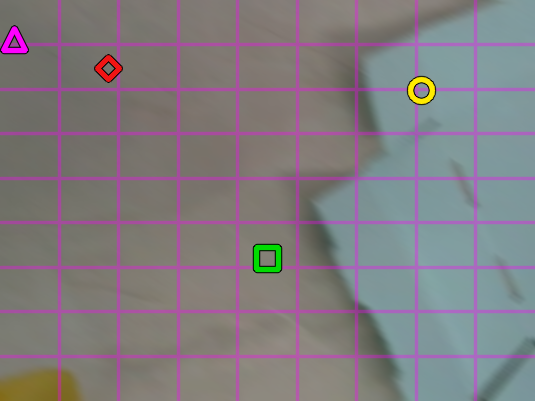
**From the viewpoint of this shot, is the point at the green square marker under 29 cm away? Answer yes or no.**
yes

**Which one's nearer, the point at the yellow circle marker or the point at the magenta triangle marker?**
point at the magenta triangle marker

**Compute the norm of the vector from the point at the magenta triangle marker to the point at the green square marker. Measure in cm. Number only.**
9.6

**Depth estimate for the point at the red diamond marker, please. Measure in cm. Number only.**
18.3

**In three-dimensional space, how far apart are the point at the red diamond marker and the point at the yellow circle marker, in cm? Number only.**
12.2

